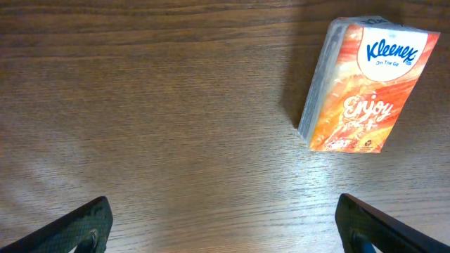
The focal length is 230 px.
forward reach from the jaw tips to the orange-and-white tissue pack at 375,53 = 48 millimetres.
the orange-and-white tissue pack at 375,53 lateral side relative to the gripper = Right.
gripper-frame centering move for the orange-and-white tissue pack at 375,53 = 77 millimetres right / 55 millimetres up.
